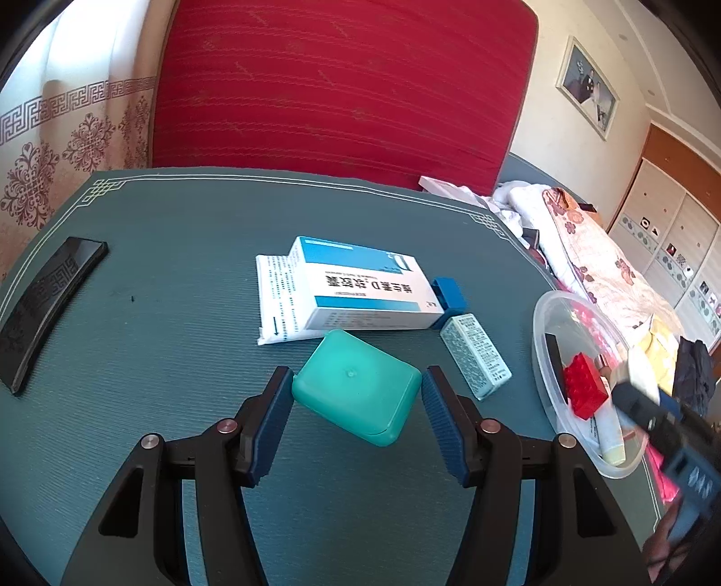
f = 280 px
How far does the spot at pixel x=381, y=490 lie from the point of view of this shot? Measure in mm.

That's 126 millimeters.

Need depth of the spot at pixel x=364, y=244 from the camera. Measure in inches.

About 11.6 inches.

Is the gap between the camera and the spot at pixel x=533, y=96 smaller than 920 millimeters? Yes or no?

No.

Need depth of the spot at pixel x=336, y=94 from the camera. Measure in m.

Depth: 0.840 meters.

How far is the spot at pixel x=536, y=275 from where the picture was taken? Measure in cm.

The depth is 38.0 centimeters.

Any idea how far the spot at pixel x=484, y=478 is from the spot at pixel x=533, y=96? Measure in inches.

Roughly 88.5 inches.

